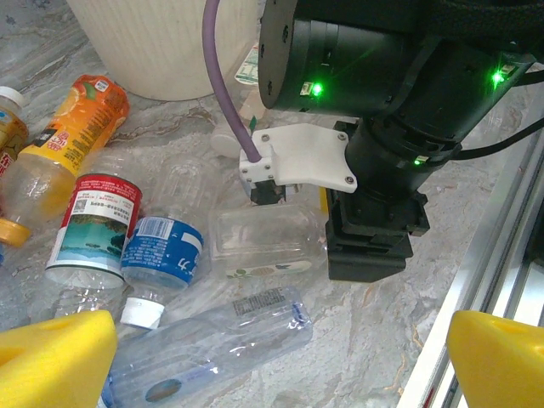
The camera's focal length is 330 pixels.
The surface at <479, 34> or the surface at <479, 216>: which one is farther away from the camera?
The surface at <479, 216>
Between the surface at <302, 20> and the surface at <68, 362>, which is further from where the shot was taken?
The surface at <302, 20>
Distance of the surface at <125, 150> from the lens?
15.8 inches
